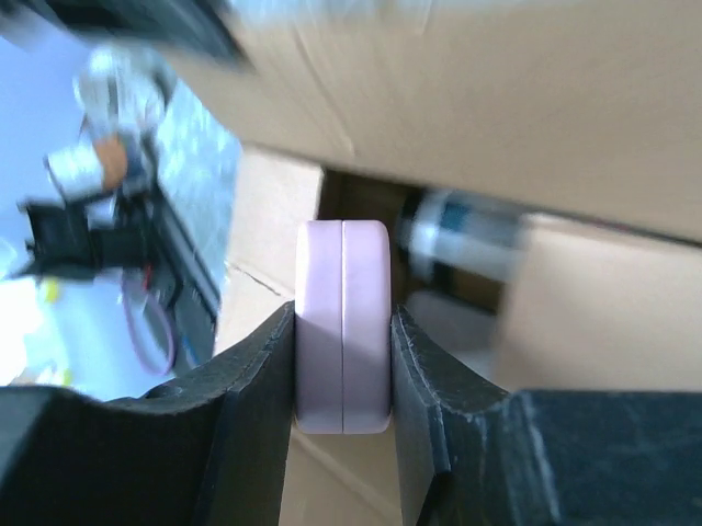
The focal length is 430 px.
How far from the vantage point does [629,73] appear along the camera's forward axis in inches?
3.98

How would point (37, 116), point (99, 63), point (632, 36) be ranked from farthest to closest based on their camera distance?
point (37, 116) > point (99, 63) > point (632, 36)

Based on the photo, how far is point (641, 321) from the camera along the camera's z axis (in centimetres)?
14.2

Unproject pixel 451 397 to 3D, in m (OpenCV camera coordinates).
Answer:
(0.016, 0.023, 0.073)

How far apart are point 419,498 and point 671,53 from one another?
0.345 feet

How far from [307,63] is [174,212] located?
44.4 centimetres

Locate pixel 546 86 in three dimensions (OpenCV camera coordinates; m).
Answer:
(0.050, -0.047, 0.115)

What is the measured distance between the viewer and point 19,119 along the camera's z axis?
0.65m

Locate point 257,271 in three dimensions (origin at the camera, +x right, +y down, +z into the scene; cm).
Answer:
(-6.4, 0.6, 26.9)

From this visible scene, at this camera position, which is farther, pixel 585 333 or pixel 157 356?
pixel 157 356

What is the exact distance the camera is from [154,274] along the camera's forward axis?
57.0 cm

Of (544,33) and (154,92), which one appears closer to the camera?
(544,33)

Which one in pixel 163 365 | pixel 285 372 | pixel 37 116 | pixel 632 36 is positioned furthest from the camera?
pixel 37 116

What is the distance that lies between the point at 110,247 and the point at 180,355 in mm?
160

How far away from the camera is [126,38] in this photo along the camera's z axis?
185 mm

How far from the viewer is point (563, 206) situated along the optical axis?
15.5cm

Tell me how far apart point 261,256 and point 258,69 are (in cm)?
12.1

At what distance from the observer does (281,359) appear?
112 millimetres

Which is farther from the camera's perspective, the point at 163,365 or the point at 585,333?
the point at 163,365

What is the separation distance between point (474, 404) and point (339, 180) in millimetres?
189

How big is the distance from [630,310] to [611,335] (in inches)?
0.43

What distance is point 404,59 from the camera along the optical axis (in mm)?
127

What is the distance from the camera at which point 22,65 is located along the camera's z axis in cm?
60.7
